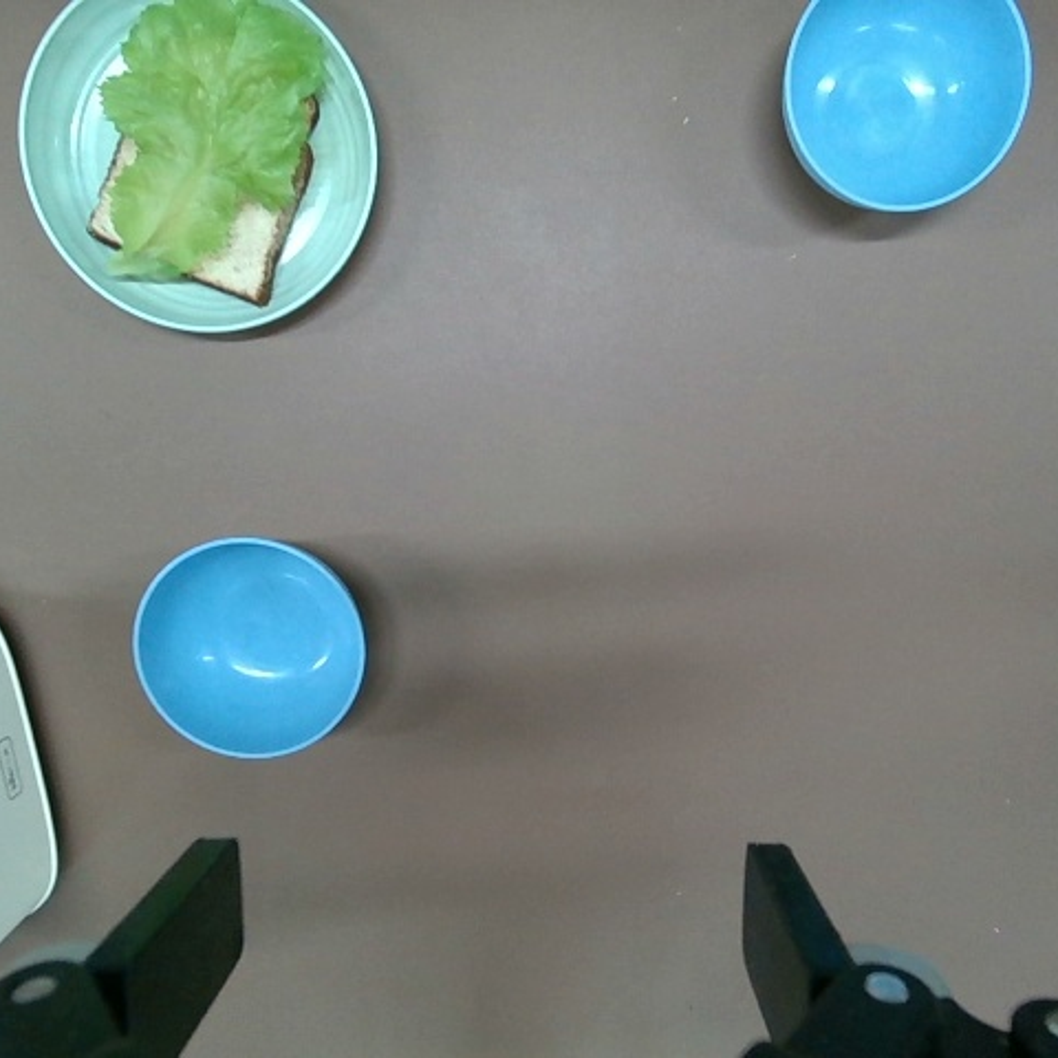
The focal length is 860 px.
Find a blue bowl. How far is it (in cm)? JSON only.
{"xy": [247, 629], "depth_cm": 53.9}
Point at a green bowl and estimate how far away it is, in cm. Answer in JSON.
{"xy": [67, 133], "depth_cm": 48.8}
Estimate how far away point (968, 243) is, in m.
0.519
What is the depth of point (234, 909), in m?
0.150
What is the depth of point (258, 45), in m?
0.454
